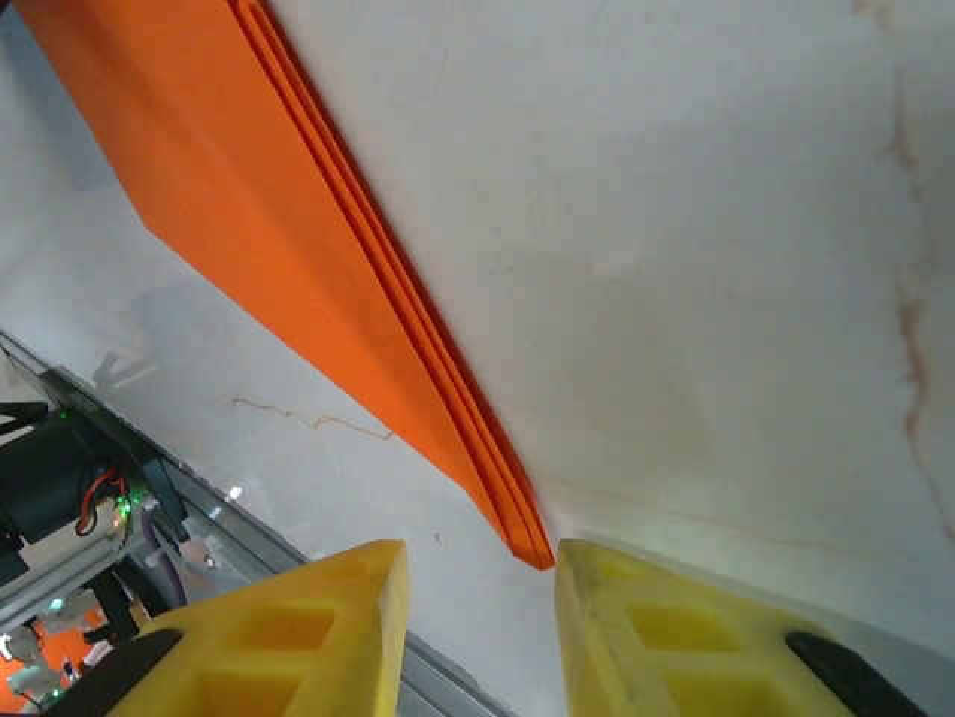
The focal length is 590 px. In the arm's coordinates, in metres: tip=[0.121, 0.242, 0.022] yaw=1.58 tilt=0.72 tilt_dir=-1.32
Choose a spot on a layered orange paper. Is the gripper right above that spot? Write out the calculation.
Layered orange paper: pixel (206, 118)
Where the gripper would land: (520, 530)
Gap right in the picture ~ -0.076 m
Gap up in the picture ~ 0.055 m
Picture right, in the arm's axes = (cos(yaw), sin(yaw)) = (cos(1.58), sin(1.58)) = (-0.009, 1.000)
Picture up, in the arm's axes = (-sin(yaw), cos(yaw)) = (-1.000, -0.009)
Move = gap right * picture right + gap up * picture up = -0.076 * (-0.009, 1.000) + 0.055 * (-1.000, -0.009) = (-0.054, -0.076) m
Target = tip + move = (0.121, 0.242) + (-0.054, -0.076) = (0.067, 0.166) m
Distance to move = sqrt((-0.054)**2 + (-0.076)**2) = 0.093 m
Lined up (within 0.02 m)? 0.093 >= 0.02, so no
